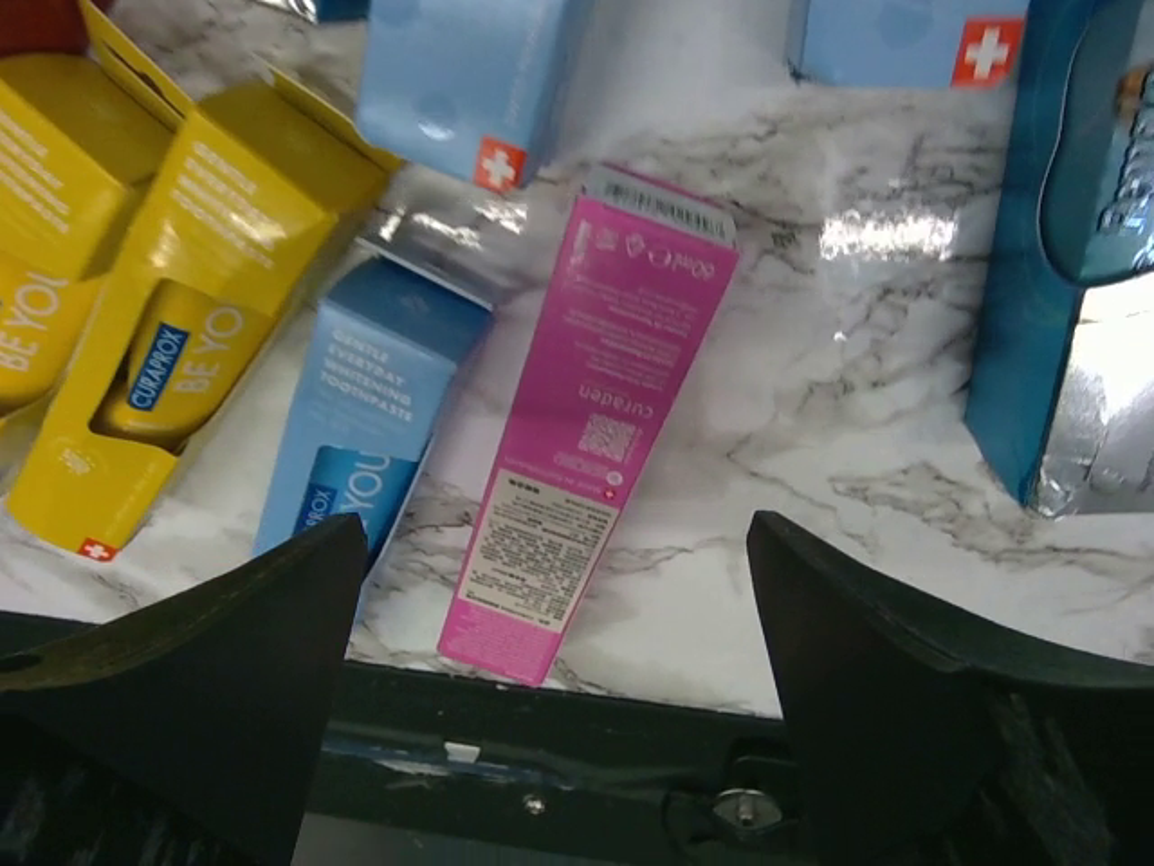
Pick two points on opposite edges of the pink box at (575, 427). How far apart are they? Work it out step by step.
Actual size ≈ 3.6 cm
Edge pixels: (513, 407), (650, 451)
Apparent size = √((650 − 513)² + (451 − 407)²) = 144 px
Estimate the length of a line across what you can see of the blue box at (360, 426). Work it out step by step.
Actual size ≈ 3.6 cm
Edge pixels: (295, 395), (422, 455)
Apparent size = √((422 − 295)² + (455 − 395)²) = 140 px
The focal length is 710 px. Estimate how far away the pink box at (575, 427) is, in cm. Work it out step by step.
Distance = focal length × actual size / apparent size = 710 × 3.6 / 144 = 17.8 cm
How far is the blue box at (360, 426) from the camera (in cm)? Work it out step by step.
Distance = focal length × actual size / apparent size = 710 × 3.6 / 140 = 18.3 cm
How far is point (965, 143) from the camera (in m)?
0.158
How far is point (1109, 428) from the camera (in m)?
0.146
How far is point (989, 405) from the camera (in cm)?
17.6
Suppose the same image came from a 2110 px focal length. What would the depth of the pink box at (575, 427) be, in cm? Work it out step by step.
Distance = focal length × actual size / apparent size = 2110 × 3.6 / 144 = 52.8 cm
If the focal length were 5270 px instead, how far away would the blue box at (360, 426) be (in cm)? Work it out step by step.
Distance = focal length × actual size / apparent size = 5270 × 3.6 / 140 = 135.5 cm
